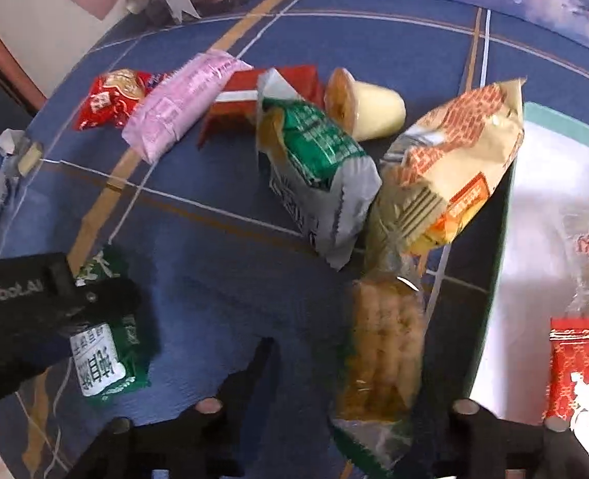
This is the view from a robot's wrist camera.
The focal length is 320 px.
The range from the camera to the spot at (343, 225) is 119 millimeters.
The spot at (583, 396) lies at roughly 68 millimeters from the camera.
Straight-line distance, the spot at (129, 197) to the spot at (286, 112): 146 millimeters.
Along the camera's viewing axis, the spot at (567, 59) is 168 millimeters out.
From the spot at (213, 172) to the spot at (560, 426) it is 208 millimeters.
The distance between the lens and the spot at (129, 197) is 208 millimeters.
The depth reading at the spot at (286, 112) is 121 millimeters.
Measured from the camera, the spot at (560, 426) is 50 millimeters away.
